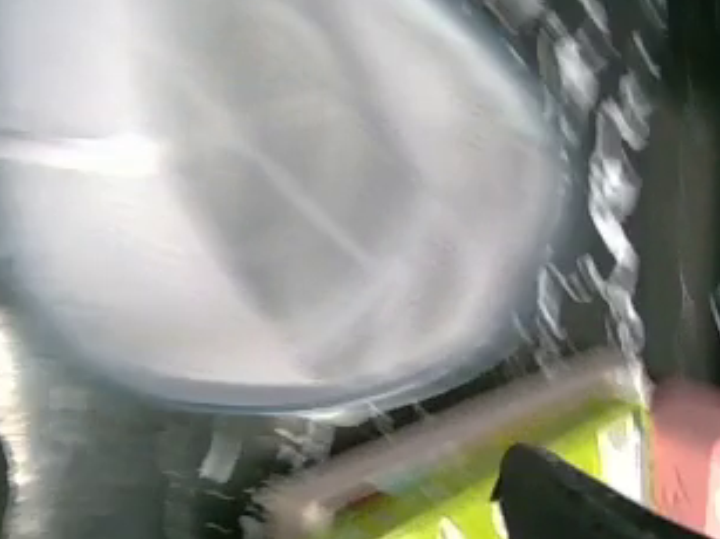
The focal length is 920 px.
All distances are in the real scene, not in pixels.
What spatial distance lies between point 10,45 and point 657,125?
0.308 m

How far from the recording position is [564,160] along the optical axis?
1.394 ft

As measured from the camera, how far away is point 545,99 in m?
0.411

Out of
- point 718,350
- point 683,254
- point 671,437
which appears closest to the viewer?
point 671,437

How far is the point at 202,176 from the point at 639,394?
228 mm

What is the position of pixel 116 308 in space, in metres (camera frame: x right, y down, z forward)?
(-0.084, 0.013, 0.309)

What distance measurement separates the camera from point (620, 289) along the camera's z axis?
18.36 inches

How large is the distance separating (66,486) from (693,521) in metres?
0.302

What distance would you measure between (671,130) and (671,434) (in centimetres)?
14.8

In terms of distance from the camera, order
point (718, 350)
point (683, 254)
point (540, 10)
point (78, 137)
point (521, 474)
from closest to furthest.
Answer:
point (521, 474), point (78, 137), point (540, 10), point (683, 254), point (718, 350)

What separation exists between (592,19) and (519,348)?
0.148m

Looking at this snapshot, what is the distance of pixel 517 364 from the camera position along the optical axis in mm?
434

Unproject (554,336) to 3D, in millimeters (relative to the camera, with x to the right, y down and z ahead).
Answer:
(92, 32, 445)

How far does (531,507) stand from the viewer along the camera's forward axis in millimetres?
136

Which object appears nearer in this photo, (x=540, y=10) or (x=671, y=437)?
(x=540, y=10)

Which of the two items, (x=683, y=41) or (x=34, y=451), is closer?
(x=34, y=451)

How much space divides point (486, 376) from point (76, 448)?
194 millimetres

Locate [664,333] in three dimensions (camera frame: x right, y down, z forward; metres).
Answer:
(0.159, 0.035, 0.495)

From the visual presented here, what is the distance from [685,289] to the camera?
49.8 cm

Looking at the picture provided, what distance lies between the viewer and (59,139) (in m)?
0.288

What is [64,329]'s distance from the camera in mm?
301

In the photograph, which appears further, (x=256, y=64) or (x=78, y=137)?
(x=256, y=64)

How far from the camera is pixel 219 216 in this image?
12.66 inches
